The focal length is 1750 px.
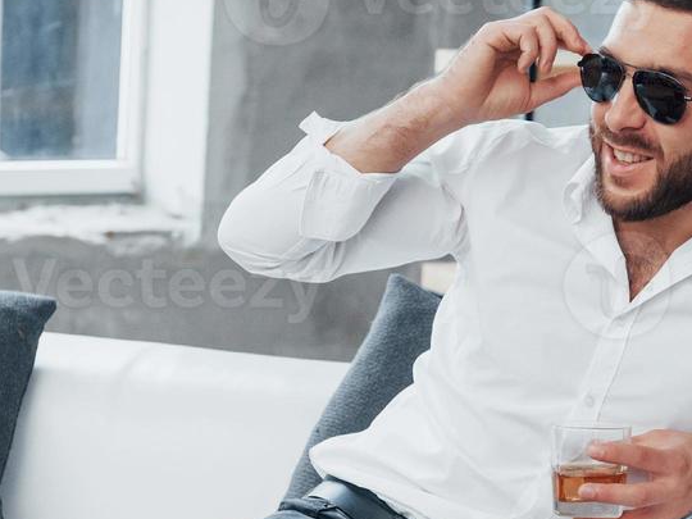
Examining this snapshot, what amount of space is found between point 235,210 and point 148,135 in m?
1.97

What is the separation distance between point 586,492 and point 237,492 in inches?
26.6

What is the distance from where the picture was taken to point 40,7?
3835 millimetres

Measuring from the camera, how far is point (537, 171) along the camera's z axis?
2009 millimetres

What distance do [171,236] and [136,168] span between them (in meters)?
0.26

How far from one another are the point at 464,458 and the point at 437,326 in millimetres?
194

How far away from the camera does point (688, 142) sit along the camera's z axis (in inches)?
75.7

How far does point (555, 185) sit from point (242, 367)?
0.56 meters

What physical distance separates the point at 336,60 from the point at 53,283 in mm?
782

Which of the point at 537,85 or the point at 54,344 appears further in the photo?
the point at 54,344

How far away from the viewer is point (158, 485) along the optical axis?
227cm

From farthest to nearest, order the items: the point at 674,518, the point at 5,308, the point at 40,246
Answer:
the point at 40,246 > the point at 5,308 > the point at 674,518

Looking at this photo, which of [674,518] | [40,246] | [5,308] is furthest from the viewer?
[40,246]

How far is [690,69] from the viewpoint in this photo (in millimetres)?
1931

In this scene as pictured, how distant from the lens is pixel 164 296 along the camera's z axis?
149 inches

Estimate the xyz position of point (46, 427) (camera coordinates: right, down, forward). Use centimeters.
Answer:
(-39, 22, 230)

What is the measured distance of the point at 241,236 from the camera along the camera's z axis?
2023 millimetres

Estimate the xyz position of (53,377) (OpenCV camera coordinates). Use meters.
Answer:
(-0.39, 0.16, 2.32)

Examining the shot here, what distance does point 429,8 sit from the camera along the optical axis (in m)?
3.90

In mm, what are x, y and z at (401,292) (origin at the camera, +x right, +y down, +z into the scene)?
(71, 43, 2244)

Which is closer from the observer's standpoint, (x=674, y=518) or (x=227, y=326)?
(x=674, y=518)

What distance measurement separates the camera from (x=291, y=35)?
3790 mm

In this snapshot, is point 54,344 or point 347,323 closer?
point 54,344
